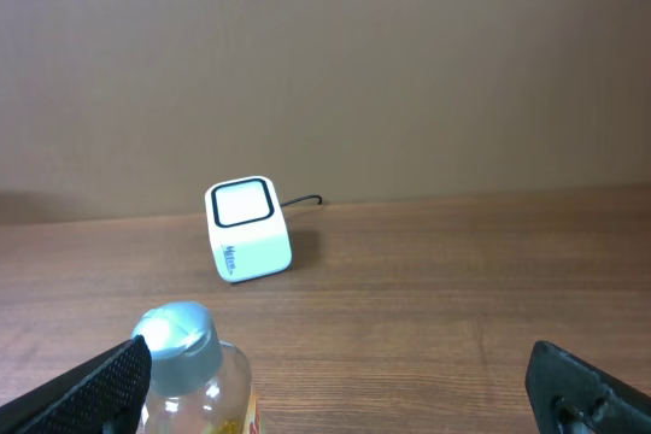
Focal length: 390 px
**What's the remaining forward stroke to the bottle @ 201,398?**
about 3.9 cm

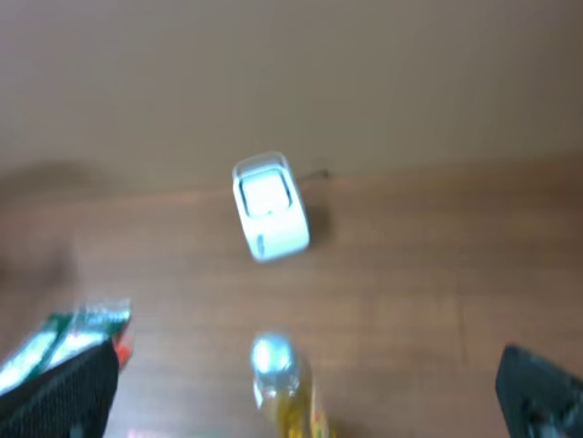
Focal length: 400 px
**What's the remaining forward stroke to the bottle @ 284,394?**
about 13.1 cm

